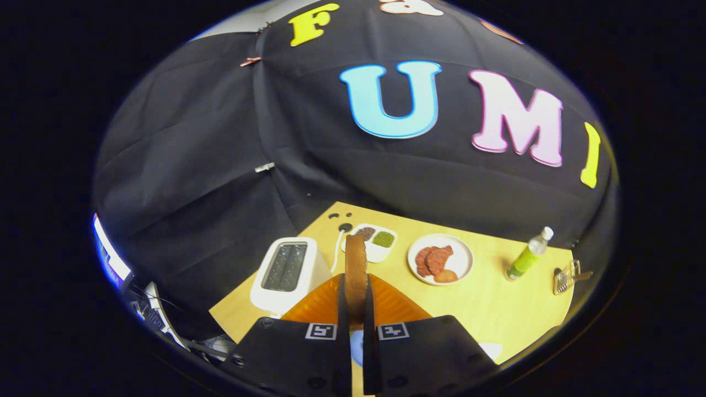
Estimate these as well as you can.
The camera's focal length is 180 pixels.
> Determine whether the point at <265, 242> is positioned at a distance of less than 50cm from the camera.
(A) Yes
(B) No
(B)
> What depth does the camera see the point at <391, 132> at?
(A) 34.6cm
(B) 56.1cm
(B)
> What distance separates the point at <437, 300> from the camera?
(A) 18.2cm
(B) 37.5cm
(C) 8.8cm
(B)
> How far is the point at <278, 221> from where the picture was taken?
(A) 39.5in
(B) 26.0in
(A)
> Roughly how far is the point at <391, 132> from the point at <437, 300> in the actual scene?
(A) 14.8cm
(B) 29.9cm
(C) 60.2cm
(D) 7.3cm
(C)
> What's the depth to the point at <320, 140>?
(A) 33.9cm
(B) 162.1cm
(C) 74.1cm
(C)
